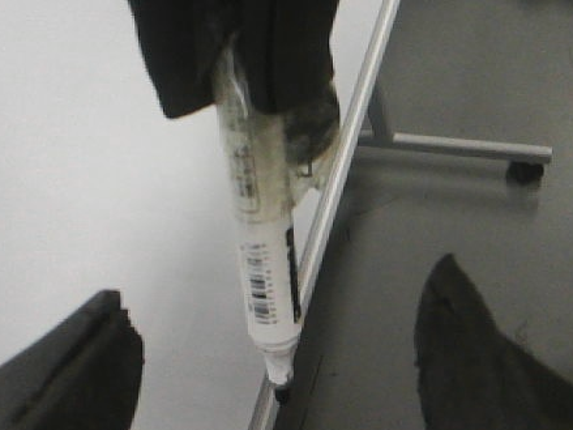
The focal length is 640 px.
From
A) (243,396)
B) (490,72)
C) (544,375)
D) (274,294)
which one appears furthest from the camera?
(490,72)

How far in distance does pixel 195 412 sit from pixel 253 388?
42 mm

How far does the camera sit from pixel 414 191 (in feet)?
4.481

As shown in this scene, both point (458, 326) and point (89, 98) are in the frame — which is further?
point (89, 98)

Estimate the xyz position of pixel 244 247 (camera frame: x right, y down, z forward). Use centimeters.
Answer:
(-0.9, 0.7, 14.4)

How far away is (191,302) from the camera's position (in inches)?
15.35

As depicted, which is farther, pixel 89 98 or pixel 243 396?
pixel 243 396

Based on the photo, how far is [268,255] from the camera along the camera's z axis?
0.144m

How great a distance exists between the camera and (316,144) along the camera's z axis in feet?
0.464

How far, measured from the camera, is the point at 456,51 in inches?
61.33

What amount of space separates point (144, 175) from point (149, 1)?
269mm

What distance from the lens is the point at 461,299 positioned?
0.105 m

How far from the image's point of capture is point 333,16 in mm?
126

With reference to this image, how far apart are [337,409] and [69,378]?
1146mm

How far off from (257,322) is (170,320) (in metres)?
0.239

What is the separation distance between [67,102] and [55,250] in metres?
0.083

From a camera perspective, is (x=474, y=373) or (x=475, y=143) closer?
(x=474, y=373)

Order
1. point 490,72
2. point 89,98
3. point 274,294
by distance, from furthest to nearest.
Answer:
point 490,72 → point 89,98 → point 274,294

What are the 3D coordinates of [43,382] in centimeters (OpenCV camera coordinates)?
(-3.2, 2.2, 8.4)

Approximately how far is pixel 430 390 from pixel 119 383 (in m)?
0.054

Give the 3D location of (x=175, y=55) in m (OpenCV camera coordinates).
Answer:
(-0.021, -0.031, 0.122)

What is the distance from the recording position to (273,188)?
0.451ft

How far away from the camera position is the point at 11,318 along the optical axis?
13.05 inches
